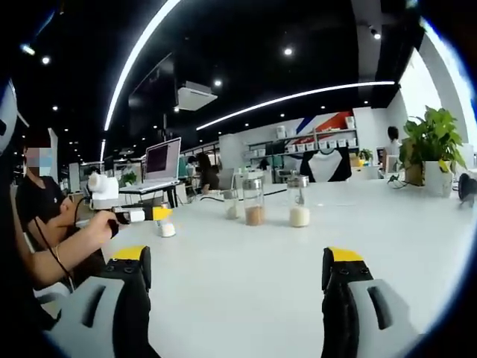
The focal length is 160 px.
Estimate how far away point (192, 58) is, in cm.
215.9
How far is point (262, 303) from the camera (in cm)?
13.9
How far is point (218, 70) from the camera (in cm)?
265.7
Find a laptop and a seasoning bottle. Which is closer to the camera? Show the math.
Laptop: pixel (161, 174), depth ~ 84.1 cm
Seasoning bottle: pixel (254, 199), depth ~ 40.2 cm
Depths: 40.2 < 84.1
Answer: seasoning bottle
